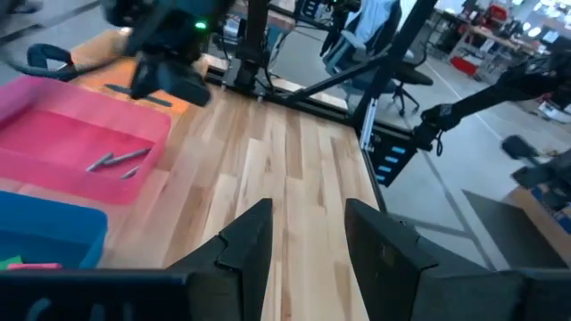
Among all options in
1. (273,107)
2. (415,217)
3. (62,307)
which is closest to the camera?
(62,307)

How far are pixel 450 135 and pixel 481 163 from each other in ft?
1.645

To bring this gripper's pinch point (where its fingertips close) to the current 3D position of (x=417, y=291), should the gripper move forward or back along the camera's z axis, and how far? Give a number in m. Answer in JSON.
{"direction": "back", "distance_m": 0.049}

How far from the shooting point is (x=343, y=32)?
7.084ft

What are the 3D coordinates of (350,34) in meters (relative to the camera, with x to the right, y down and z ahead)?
(0.479, -0.983, 2.194)

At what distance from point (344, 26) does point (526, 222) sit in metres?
2.340

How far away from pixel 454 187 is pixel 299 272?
2.597 m

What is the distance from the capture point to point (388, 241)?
0.072 meters

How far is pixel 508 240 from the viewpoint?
223.8 centimetres

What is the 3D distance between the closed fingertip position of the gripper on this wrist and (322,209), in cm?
49.5

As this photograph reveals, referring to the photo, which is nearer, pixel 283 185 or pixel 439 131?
pixel 283 185

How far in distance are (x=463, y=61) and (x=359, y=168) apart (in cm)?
565.3

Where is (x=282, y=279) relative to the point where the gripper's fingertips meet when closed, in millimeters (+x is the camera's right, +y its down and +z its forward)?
(-18, 162, 339)

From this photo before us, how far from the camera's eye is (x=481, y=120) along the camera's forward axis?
4.380m

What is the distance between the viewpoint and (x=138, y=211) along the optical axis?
451 millimetres

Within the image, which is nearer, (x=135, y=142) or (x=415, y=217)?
(x=135, y=142)

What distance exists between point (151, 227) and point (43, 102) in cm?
33.7

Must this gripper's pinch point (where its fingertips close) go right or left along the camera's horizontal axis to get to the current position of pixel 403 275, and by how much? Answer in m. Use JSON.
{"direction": "right", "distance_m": 0.017}

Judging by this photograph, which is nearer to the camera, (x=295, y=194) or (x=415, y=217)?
(x=295, y=194)

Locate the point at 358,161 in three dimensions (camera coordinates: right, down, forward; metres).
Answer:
(0.191, -0.004, 0.778)

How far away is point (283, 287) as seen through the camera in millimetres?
439

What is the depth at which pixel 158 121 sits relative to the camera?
21.71 inches

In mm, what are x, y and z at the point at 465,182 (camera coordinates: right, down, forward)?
(1695, 183, 2733)

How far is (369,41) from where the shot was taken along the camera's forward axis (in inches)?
91.48

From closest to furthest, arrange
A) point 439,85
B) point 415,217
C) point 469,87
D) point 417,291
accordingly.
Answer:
1. point 417,291
2. point 415,217
3. point 439,85
4. point 469,87

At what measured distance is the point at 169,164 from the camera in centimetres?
54.6

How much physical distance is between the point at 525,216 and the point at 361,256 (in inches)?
132.11
